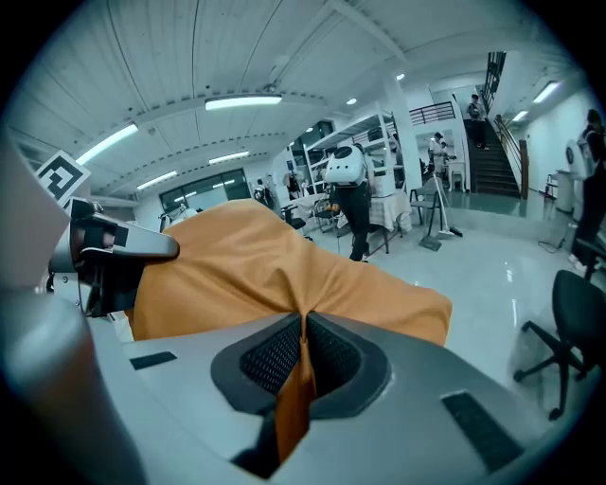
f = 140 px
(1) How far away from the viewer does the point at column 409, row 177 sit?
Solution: Approximately 6.3 feet.
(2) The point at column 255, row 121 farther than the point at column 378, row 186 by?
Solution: Approximately 4.0 feet.
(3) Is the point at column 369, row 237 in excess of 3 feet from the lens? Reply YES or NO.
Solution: YES.
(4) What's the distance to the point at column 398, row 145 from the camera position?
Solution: Approximately 6.0 feet.
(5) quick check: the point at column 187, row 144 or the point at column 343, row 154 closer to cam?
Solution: The point at column 343, row 154.
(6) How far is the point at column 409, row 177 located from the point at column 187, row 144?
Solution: Approximately 15.5 feet.
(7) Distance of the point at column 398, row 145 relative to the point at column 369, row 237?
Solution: Approximately 5.3 feet.
